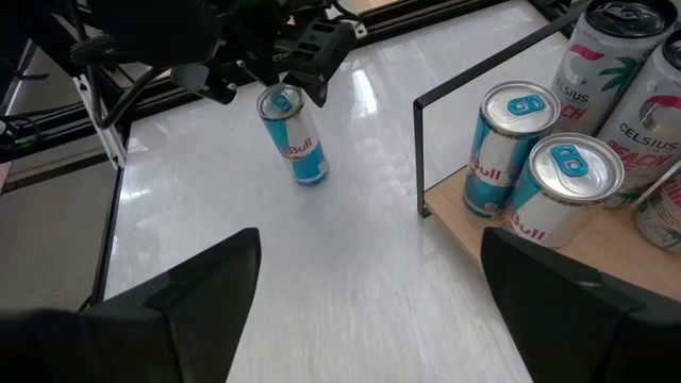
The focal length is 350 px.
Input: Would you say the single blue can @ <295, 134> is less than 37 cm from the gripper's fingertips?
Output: Yes.
